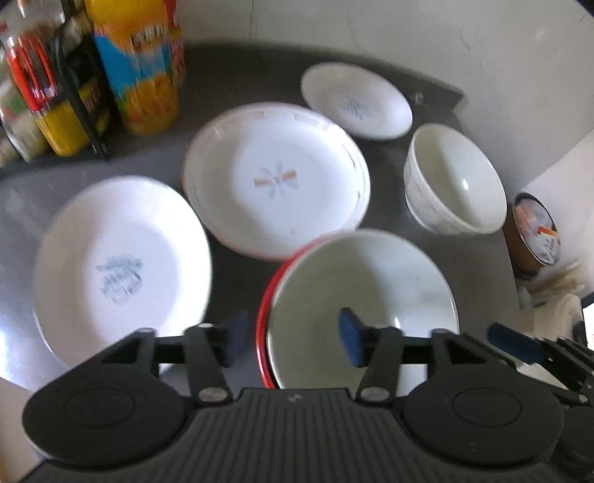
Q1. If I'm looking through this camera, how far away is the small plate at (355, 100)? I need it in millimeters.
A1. 379 millimeters

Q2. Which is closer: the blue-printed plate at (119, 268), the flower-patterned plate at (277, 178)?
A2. the blue-printed plate

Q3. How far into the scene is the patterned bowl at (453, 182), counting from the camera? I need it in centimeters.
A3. 33.9 centimeters

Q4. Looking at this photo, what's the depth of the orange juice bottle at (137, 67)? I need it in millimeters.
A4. 203 millimeters

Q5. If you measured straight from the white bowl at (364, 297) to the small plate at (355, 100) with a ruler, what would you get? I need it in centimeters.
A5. 31.9 centimeters

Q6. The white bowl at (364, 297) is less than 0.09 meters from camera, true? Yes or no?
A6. no

